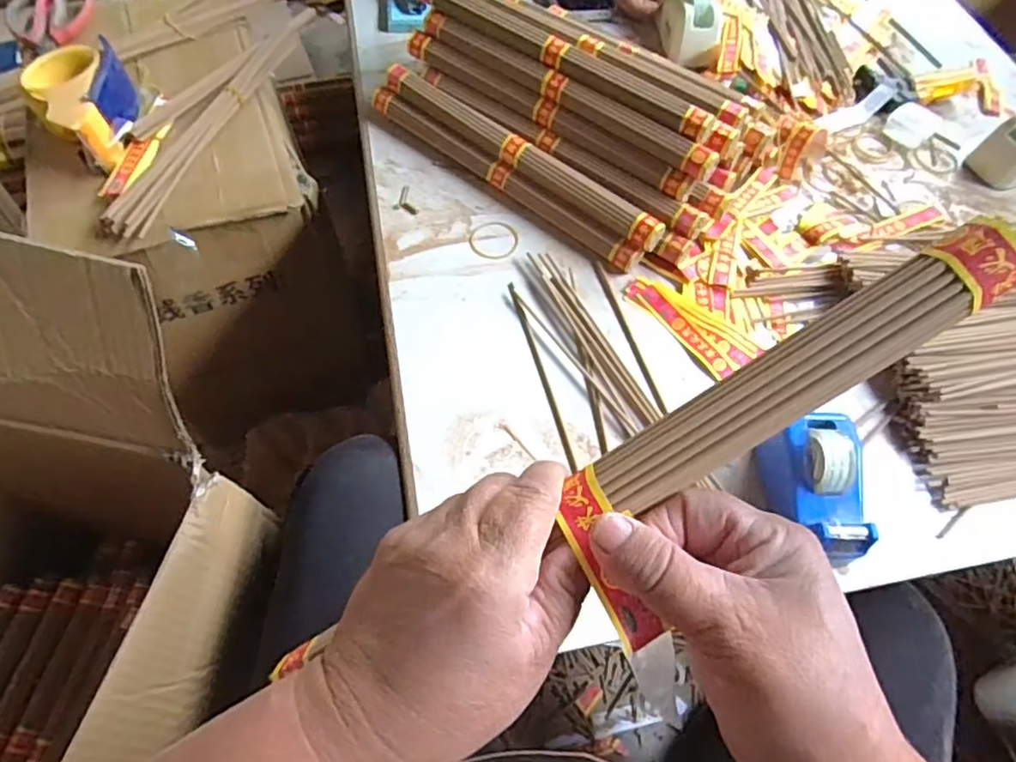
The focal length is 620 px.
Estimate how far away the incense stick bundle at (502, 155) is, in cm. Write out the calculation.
Endpoints: (379, 88), (648, 250)
Physical size ~ 29.9 cm
Size in the image = sqrt((648 - 379)**2 + (250 - 88)**2) = 314 px
Depth = focal length * physical size / size in the image = 620 * 29.9 / 314 = 59.0 cm
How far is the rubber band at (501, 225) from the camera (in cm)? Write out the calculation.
Endpoints: (467, 240), (519, 240)
Physical size ~ 4.8 cm
Size in the image = 519 - 467 = 52 px
Depth = focal length * physical size / size in the image = 620 * 4.8 / 52 = 57.2 cm
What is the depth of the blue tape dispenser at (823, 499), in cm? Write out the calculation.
Endpoints: (803, 417), (840, 567)
Physical size ~ 10.8 cm
Size in the image = sqrt((840 - 803)**2 + (567 - 417)**2) = 154 px
Depth = focal length * physical size / size in the image = 620 * 10.8 / 154 = 43.5 cm
